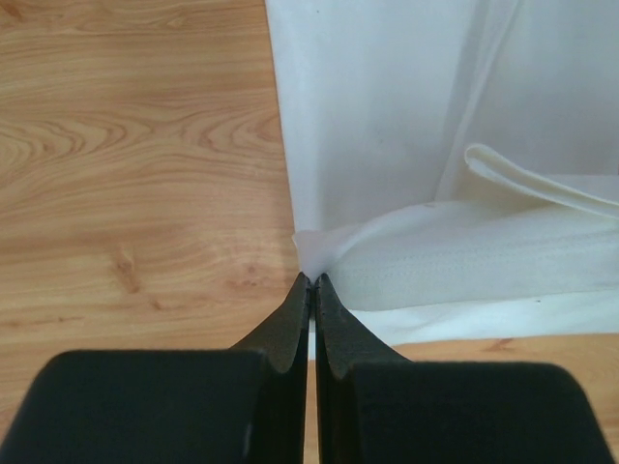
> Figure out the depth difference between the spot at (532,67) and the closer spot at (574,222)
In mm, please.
72 mm
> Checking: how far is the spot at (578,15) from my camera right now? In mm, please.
220 mm
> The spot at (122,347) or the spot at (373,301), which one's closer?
The spot at (373,301)
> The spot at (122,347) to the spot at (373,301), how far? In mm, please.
216 mm
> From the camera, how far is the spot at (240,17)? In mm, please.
225 mm
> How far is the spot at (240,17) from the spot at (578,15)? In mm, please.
201 mm
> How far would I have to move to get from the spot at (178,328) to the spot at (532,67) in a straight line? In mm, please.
299 mm
